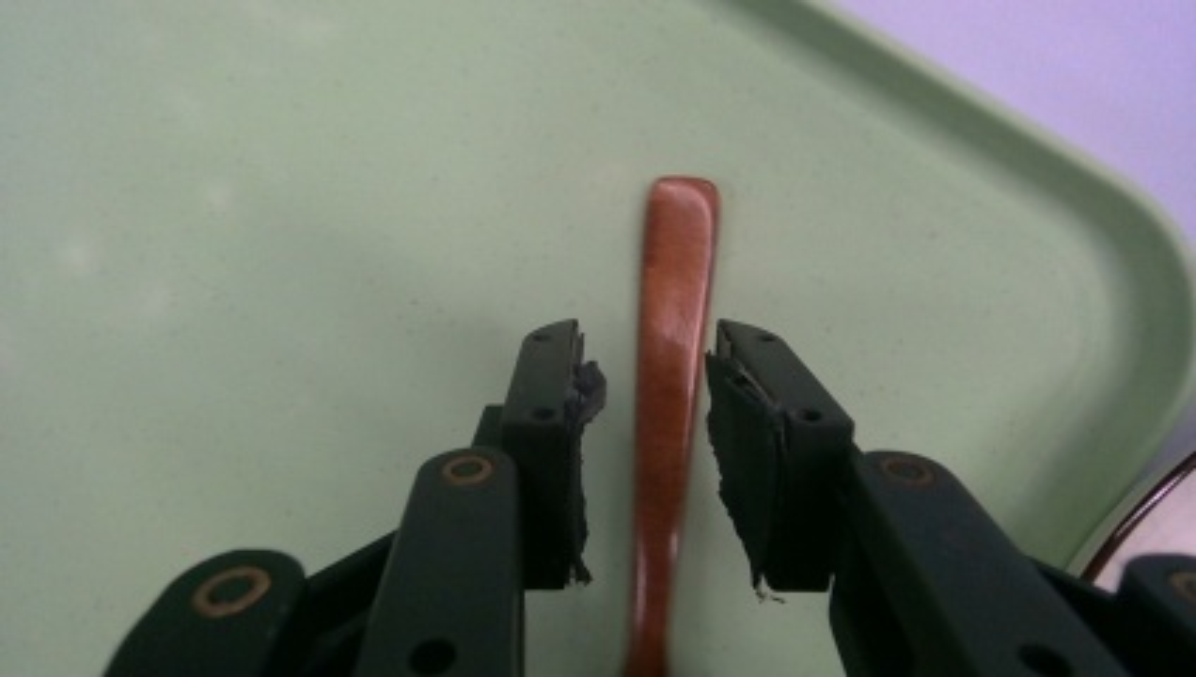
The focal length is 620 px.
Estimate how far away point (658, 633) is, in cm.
13.8
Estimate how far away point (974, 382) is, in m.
0.131
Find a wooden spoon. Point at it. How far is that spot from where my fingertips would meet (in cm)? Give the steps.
Where the fingertips would meet: pixel (645, 373), depth ≈ 11.2 cm
Wooden spoon: pixel (672, 370), depth ≈ 13.8 cm
Forward = object depth − fingertip depth = 13.8 − 11.2 = 2.6 cm
Right of the fingertips ≈ 0.8 cm
Down from the fingertips ≈ 0.1 cm
Straight-line distance = √(forward² + right² + down²) = √(2.6² + 0.8² + 0.1²) = 2.7 cm
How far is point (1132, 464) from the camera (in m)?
0.119
